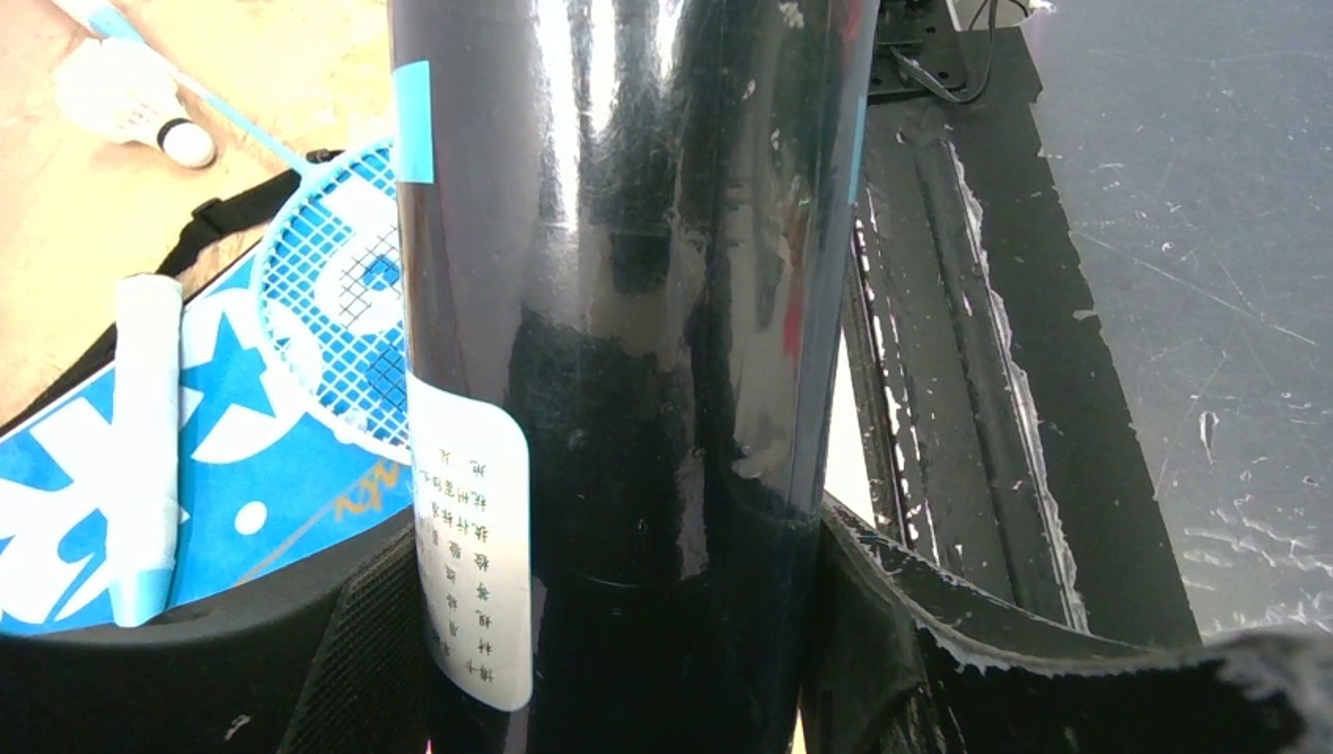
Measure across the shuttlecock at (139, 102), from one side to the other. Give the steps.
Real size: about 5.9 cm
Edge pixels: (121, 143), (159, 61)
Size in the image = sqrt((159 - 121)^2 + (143 - 61)^2) = 90 px
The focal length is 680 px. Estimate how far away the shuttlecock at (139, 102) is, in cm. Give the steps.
Depth = focal length * real size / size in the image = 680 * 5.9 / 90 = 44.6 cm
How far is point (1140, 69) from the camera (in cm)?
40.1
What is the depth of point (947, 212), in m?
0.375
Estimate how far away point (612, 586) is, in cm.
8.4
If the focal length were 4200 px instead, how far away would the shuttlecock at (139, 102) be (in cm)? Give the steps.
Depth = focal length * real size / size in the image = 4200 * 5.9 / 90 = 275.3 cm
